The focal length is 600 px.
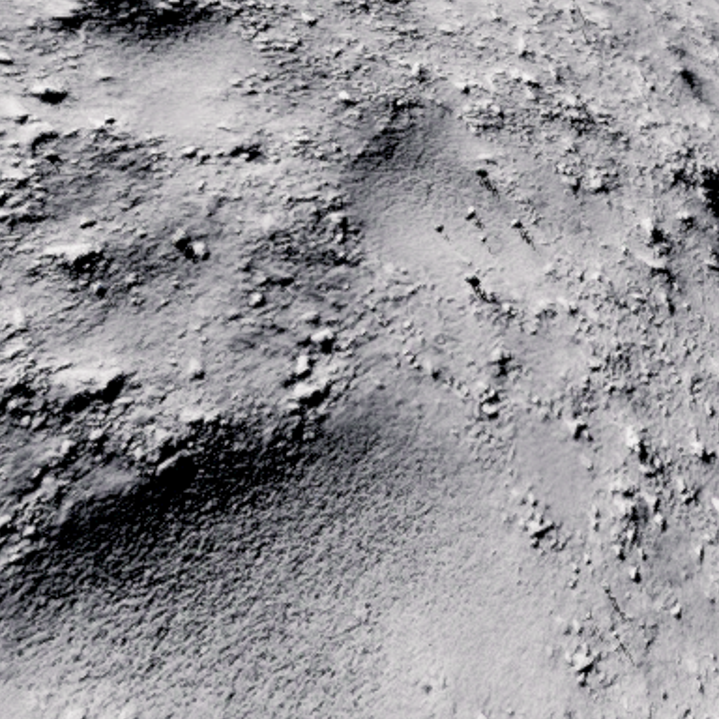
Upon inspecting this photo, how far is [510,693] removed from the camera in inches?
66.4

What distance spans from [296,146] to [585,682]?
2031 mm

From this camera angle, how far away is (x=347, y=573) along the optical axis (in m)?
1.66

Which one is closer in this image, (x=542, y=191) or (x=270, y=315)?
(x=270, y=315)

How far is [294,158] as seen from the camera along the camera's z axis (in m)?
2.28

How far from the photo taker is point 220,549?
156 centimetres

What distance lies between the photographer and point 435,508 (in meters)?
1.84

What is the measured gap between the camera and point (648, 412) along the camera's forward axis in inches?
95.7

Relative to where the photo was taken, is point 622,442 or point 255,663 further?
point 622,442

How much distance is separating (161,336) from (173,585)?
2.24 feet

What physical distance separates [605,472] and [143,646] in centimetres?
159

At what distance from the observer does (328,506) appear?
172 cm

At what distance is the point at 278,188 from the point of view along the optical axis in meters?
2.18

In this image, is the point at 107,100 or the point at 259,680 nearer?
the point at 259,680

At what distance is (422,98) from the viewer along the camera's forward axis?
278 centimetres

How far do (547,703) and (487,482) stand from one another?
597 millimetres

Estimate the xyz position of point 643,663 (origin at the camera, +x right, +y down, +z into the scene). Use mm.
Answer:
(846, 901, 1908)

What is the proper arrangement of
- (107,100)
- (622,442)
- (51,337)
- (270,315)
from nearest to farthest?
(51,337) < (270,315) < (107,100) < (622,442)

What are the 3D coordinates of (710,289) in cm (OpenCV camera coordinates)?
(176, -37, 306)

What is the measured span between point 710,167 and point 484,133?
1811mm

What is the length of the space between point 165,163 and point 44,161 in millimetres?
386

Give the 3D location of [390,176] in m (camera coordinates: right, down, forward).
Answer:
(0.13, -0.77, 2.44)

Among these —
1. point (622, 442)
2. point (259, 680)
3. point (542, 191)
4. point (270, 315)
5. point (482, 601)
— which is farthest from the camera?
point (542, 191)
